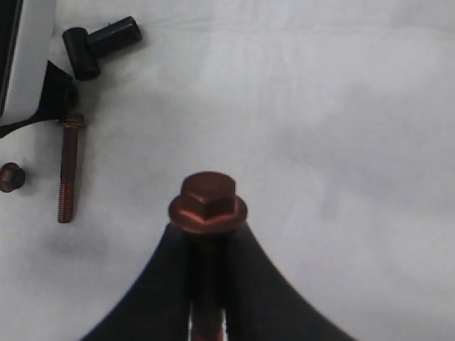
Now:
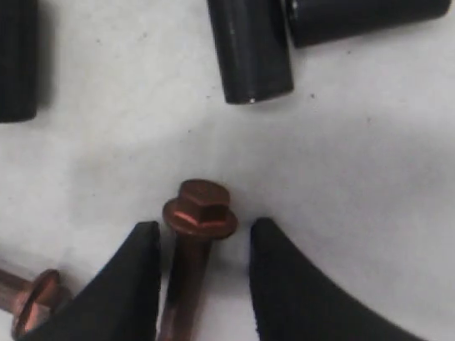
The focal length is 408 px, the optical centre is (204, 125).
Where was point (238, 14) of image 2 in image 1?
[69, 47]
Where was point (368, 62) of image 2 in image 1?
[124, 59]
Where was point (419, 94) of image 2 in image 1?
[143, 66]
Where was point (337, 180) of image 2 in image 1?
[122, 103]
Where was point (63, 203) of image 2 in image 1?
[22, 135]
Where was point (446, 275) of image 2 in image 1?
[168, 131]
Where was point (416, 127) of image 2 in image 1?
[144, 78]
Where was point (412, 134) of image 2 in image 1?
[143, 80]
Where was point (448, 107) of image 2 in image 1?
[153, 68]
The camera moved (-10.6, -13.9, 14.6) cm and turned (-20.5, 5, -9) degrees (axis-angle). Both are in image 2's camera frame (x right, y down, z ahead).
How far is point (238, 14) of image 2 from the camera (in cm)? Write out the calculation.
In image 1: (69, 47)
Lens distortion: small
Corrected for the turn = (69, 47) rotated by (20.5, -5, 9) degrees = (32, -159)
Disparity in x = 32 - 238 = -206 px
Pixels from centre = 32 - 204 = -172 px
Depth = (focal length * move right - pixels from centre * move ahead) / disparity = (408 * (-10.6) - (-172) * 14.6) / (-206) = (-4324.8 - (-2511.2)) / (-206) = -1813.6 / (-206) = 8.8 cm
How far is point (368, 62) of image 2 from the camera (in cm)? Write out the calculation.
In image 1: (124, 59)
Lens distortion: small
Corrected for the turn = (124, 59) rotated by (20.5, -5, 9) degrees = (98, -128)
Disparity in x = 98 - 368 = -270 px
Pixels from centre = 98 - 204 = -106 px
Depth = (focal length * move right - pixels from centre * move ahead) / disparity = (408 * (-10.6) - (-106) * 14.6) / (-270) = (-4324.8 - (-1547.6)) / (-270) = -2777.2 / (-270) = 10.3 cm
